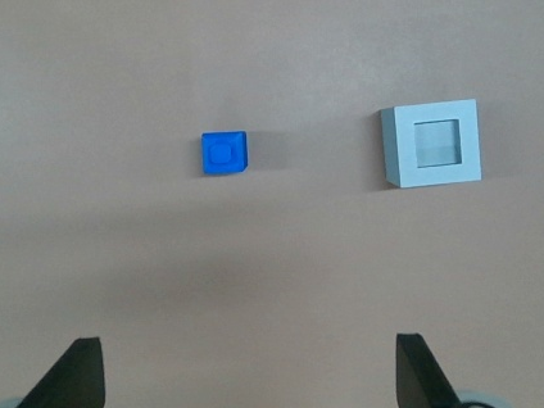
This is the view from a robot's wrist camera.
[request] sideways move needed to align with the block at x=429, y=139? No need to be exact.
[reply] Measured left/right from the fingertips, the block at x=429, y=139 sits 0.17 m right.
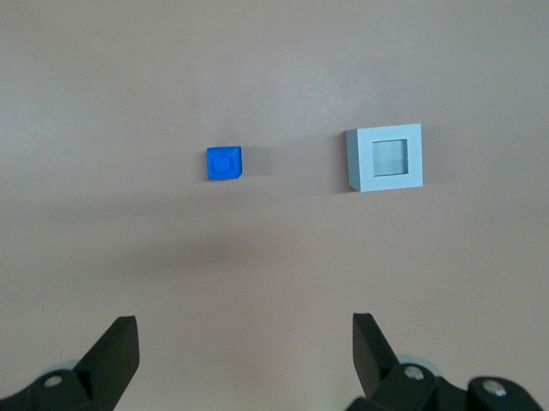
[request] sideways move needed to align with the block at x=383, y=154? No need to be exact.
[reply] Measured left/right from the fingertips, the block at x=383, y=154 sits 0.17 m right.
